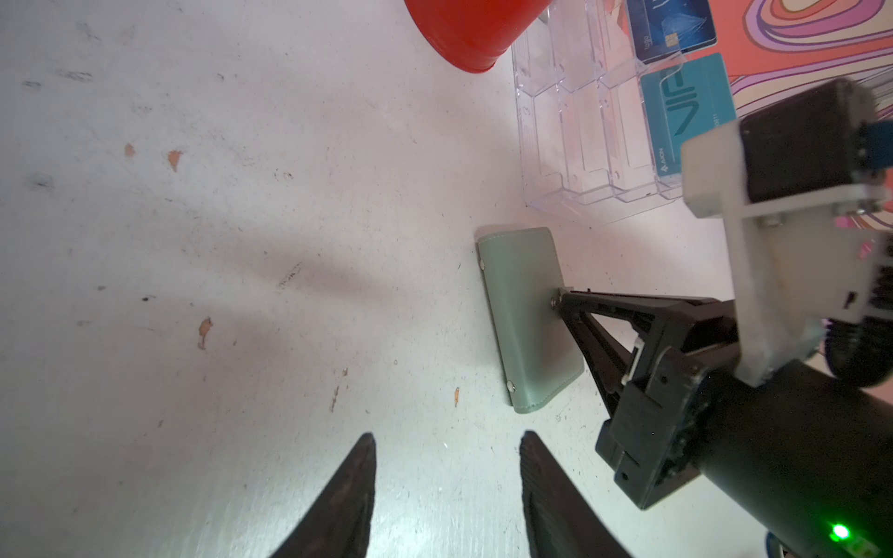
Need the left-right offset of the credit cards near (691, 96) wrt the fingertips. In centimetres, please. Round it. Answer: 19 centimetres to the right
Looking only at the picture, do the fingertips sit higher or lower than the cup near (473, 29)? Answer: lower
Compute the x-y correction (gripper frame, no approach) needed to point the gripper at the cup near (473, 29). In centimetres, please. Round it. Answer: 2 centimetres to the right / 13 centimetres up
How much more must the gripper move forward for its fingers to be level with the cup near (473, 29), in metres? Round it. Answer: 0.19 metres
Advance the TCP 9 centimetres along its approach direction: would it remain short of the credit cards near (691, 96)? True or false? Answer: true
